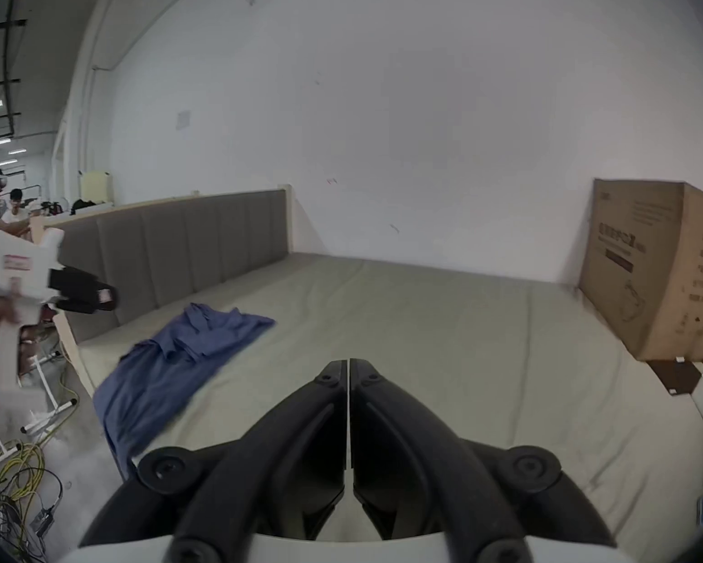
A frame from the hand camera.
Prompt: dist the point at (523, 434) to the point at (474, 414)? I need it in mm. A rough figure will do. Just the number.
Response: 100

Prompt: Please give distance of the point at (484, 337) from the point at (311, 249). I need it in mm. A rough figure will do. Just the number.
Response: 1031

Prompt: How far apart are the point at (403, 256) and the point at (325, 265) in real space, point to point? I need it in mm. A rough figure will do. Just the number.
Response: 375

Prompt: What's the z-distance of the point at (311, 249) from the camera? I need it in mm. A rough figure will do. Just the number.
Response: 1407

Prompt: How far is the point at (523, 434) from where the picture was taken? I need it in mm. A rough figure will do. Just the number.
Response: 328

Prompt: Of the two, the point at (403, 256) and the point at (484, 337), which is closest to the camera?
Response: point at (484, 337)

